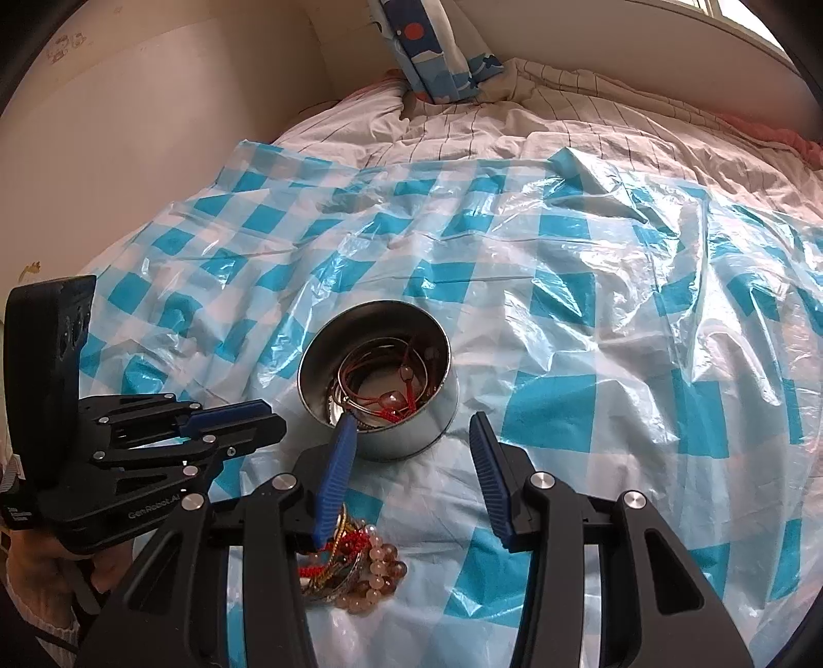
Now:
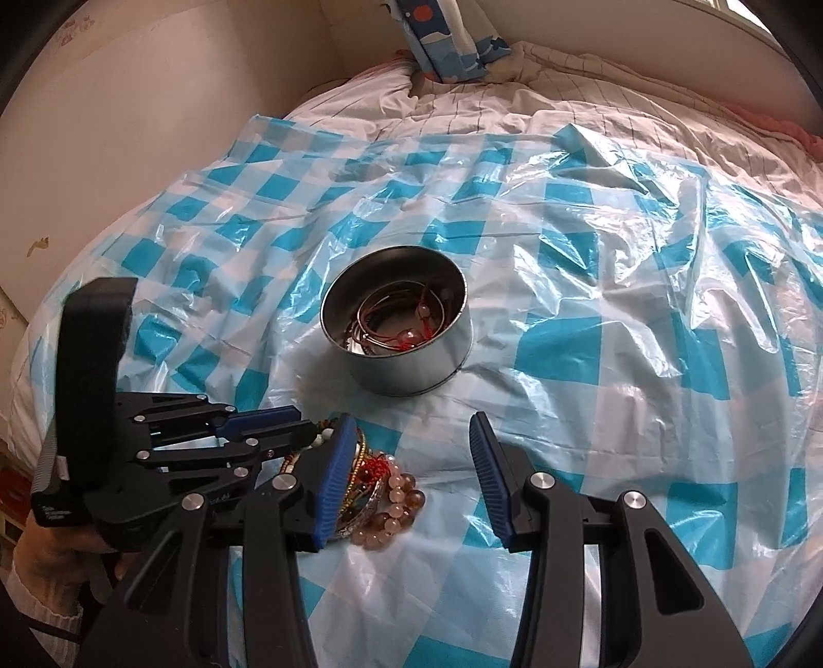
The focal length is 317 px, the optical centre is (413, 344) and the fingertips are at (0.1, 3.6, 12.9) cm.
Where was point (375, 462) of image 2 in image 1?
[355, 535]
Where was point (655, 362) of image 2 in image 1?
[651, 425]
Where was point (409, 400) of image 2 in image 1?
[391, 466]
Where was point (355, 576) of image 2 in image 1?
[339, 638]
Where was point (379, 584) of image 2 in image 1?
[362, 647]
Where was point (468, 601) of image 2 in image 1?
[447, 667]
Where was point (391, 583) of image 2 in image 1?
[373, 647]
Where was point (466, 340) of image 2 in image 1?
[451, 401]
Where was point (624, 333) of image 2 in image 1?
[620, 393]
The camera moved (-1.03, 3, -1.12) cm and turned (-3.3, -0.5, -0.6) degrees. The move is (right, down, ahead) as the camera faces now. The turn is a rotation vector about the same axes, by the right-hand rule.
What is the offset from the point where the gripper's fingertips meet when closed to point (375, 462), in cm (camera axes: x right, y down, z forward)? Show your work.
In image 1: (355, 535)
Lens distortion: too large to triangulate
Depth ≈ 16.6 cm
Right of the camera ≈ -2.1 cm
Down from the camera ≈ 6.5 cm
Offset = (right, down, depth) - fingertips = (-2.1, 6.5, 16.6) - (0.1, 3.6, 12.9) = (-2.2, 2.9, 3.7) cm
Would the fingertips close on that exact spot? no
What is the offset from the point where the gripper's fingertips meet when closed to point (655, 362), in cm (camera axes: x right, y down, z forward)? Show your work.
In image 1: (651, 425)
Lens distortion: too large to triangulate
Depth ≈ 15.5 cm
Right of the camera ≈ 15.1 cm
Down from the camera ≈ 1.1 cm
Offset = (right, down, depth) - fingertips = (15.1, 1.1, 15.5) - (0.1, 3.6, 12.9) = (15.0, -2.5, 2.6) cm
Would the fingertips close on that exact spot? no
